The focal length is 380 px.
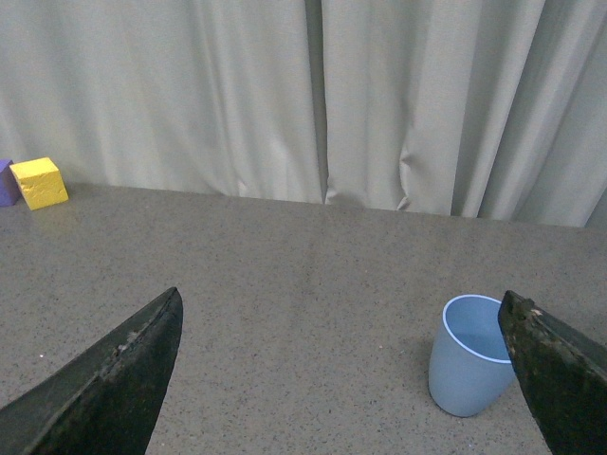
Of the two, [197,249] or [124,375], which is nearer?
[124,375]

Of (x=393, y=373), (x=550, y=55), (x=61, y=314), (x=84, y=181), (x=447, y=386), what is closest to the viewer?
(x=447, y=386)

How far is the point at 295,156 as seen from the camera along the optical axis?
654mm

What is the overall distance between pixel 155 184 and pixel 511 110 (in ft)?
2.091

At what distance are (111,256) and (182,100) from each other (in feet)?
0.891

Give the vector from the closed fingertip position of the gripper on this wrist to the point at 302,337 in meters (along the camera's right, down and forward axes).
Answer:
(-0.010, 0.100, 0.336)

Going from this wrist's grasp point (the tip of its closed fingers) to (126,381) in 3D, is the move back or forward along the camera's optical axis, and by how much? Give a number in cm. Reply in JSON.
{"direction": "back", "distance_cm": 3.0}

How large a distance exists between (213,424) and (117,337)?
32.0cm

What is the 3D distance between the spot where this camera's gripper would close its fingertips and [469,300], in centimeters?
29.7

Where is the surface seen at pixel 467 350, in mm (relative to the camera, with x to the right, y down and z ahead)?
(133, 95, 306)

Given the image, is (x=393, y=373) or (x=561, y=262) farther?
(x=561, y=262)

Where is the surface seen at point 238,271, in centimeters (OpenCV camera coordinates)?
(-9.1, 5.4, 53.3)

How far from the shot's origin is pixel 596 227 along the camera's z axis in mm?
711

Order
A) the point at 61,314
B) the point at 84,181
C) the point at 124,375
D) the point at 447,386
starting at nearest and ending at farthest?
the point at 124,375, the point at 447,386, the point at 61,314, the point at 84,181

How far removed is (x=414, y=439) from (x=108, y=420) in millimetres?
349

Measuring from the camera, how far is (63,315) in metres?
0.447

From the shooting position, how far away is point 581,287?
1.813 feet

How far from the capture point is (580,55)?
1.812 ft

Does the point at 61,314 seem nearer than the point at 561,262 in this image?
Yes

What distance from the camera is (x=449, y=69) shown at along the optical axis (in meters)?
0.550

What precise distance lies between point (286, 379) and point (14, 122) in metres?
0.641

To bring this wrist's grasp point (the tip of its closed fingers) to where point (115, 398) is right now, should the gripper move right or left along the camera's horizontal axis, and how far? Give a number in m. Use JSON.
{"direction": "left", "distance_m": 0.043}

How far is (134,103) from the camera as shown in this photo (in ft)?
2.039

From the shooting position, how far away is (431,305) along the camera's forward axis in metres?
0.495

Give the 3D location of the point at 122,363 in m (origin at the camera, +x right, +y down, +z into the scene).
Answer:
(-0.034, 0.025, 0.071)

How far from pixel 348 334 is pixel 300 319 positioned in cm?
6.1

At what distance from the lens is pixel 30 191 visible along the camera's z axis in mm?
620
